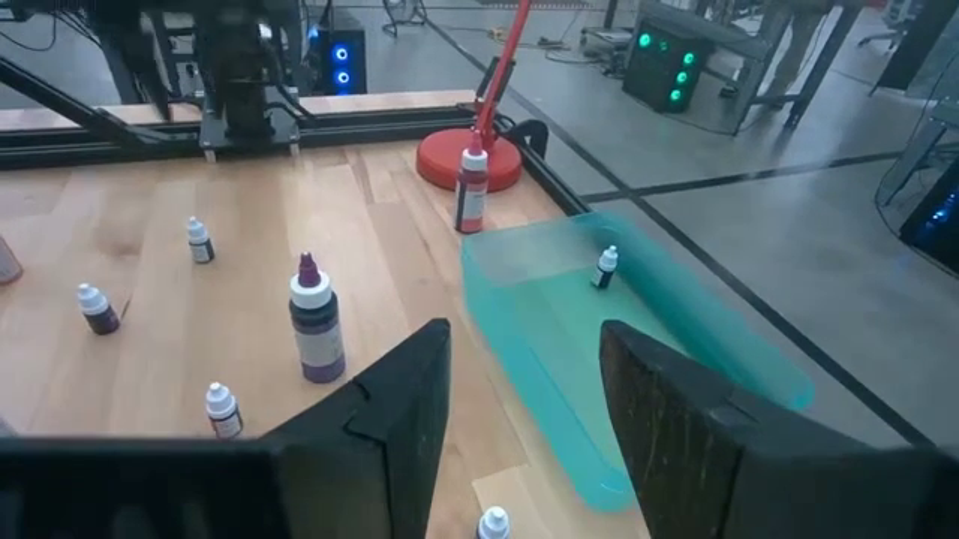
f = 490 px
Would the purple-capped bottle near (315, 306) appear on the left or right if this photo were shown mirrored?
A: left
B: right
B
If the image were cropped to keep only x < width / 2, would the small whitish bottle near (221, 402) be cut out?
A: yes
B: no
B
